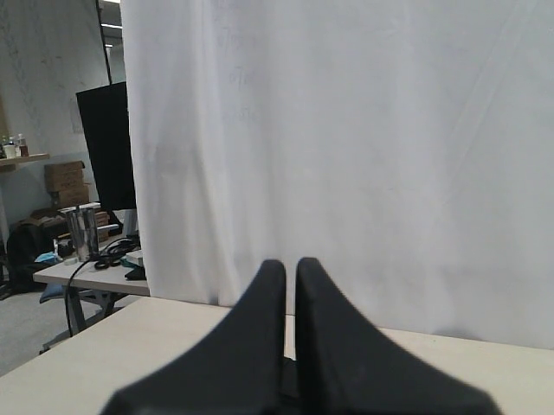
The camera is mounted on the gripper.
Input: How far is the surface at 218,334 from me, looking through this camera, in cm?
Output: That's 7.9 cm.
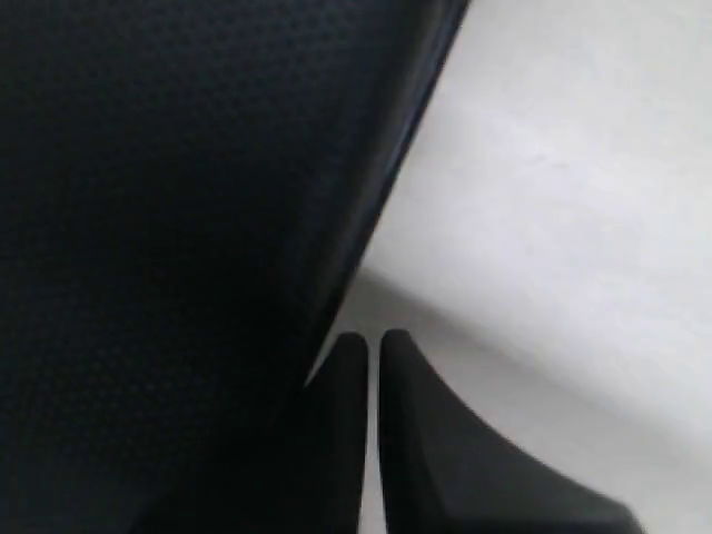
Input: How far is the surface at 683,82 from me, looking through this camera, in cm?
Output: That's 11.7 cm.
